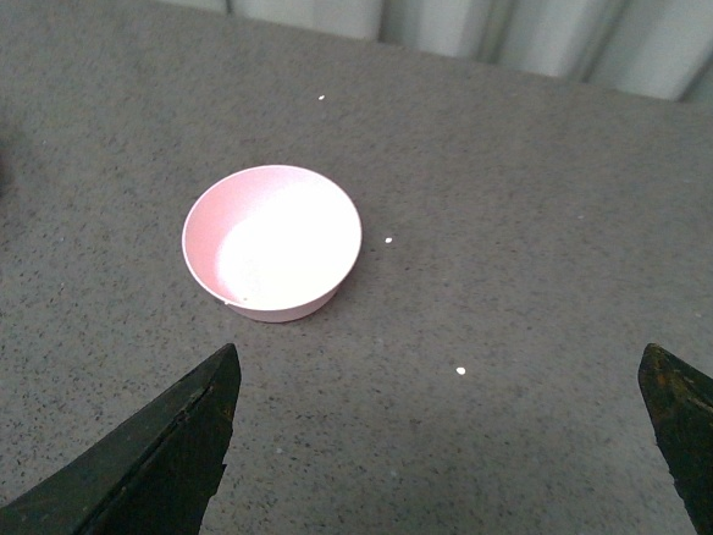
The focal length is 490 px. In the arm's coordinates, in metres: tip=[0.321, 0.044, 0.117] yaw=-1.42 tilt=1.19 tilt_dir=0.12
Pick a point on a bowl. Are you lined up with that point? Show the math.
Bowl: pixel (272, 235)
Going straight down, the gripper lands at: (367, 527)
Gap right in the picture ≈ -0.084 m
Gap up in the picture ≈ 0.200 m
Picture right, in the arm's axes = (cos(yaw), sin(yaw)) = (cos(-1.42), sin(-1.42)) = (0.150, -0.989)
Picture up, in the arm's axes = (-sin(yaw), cos(yaw)) = (0.989, 0.150)
Move = gap right × picture right + gap up × picture up = -0.084 × (0.150, -0.989) + 0.200 × (0.989, 0.150) = (0.185, 0.113) m
Target = tip + move = (0.321, 0.044) + (0.185, 0.113) = (0.506, 0.157) m
Distance to move = √(0.185² + 0.113²) = 0.217 m
Lined up (within 0.02 m)? 0.217 ≥ 0.02, so no
